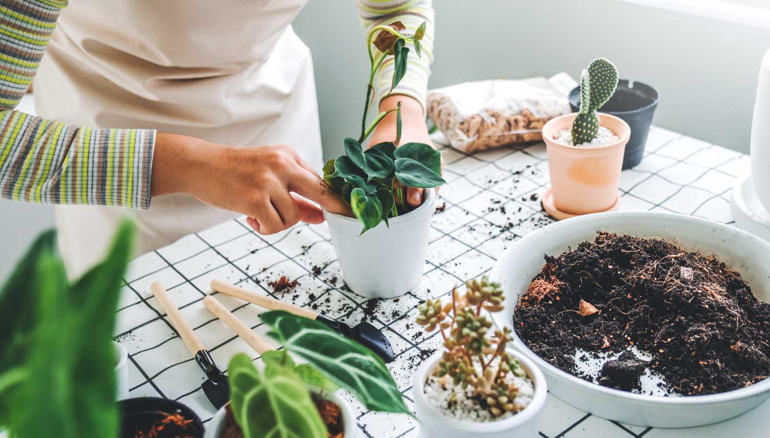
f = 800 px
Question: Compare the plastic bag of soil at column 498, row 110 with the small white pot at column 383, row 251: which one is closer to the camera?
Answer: the small white pot

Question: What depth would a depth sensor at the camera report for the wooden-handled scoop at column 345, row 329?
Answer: around 711 millimetres

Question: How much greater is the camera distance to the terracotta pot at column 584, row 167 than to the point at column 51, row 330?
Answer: around 453 millimetres

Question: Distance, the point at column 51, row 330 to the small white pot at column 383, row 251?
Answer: around 390 millimetres

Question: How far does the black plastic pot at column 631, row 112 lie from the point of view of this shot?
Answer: around 925 millimetres

